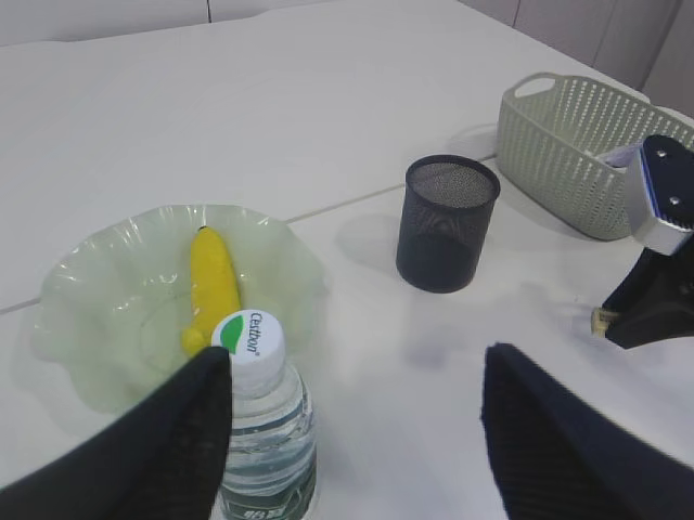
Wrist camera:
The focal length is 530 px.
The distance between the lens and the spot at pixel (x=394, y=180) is 64.2 centimetres.
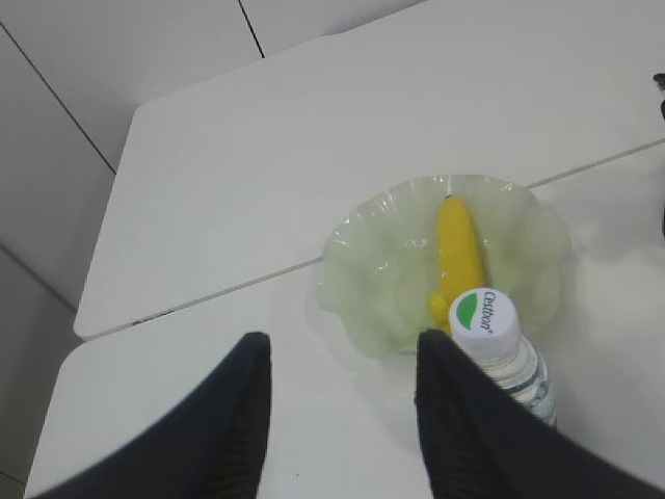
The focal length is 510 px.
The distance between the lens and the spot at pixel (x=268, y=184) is 71.5 centimetres.
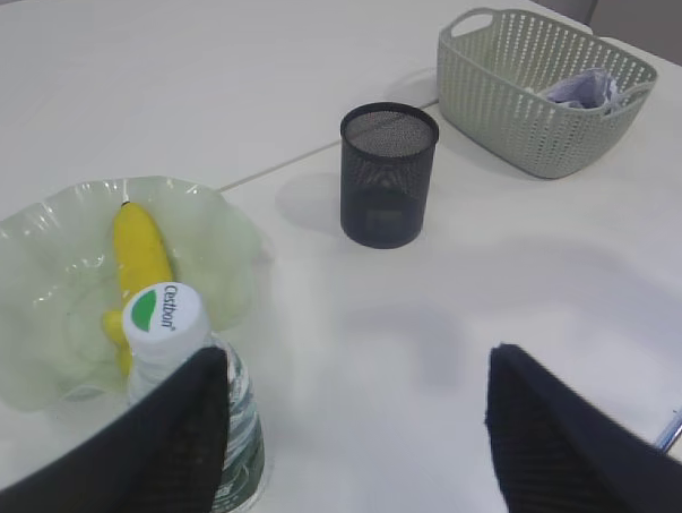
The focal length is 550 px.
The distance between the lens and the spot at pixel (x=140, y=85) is 69.0 centimetres.
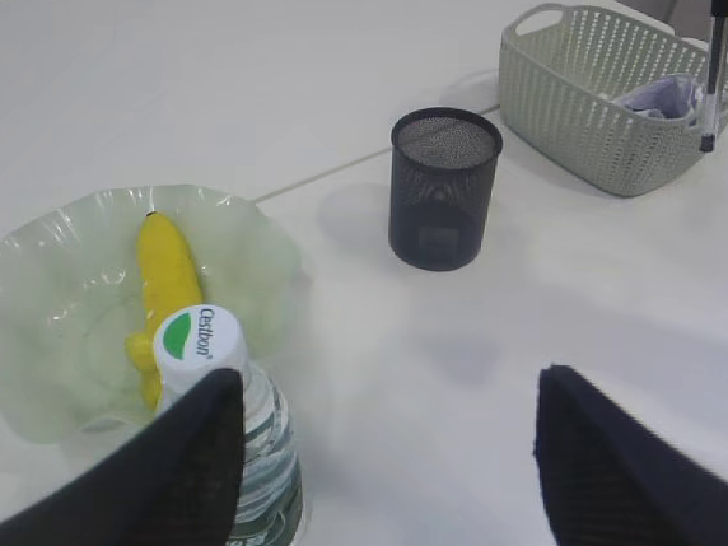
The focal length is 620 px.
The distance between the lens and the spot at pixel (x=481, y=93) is 69.9 centimetres.
